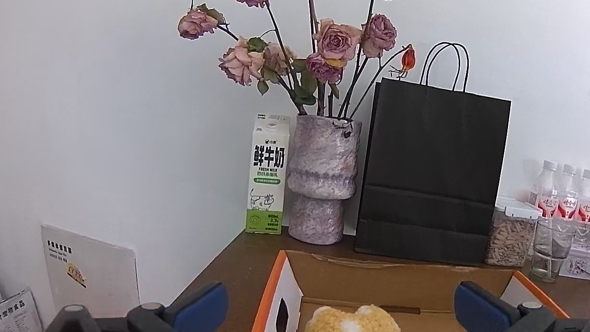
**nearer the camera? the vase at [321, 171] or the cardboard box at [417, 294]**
the cardboard box

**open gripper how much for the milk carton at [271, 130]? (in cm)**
6.8 centimetres

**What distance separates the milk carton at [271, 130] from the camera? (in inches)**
26.0 inches

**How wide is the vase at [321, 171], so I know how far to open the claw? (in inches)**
5.0 inches

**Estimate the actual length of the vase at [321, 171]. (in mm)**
240 millimetres

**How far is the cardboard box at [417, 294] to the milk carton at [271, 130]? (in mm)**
400 millimetres

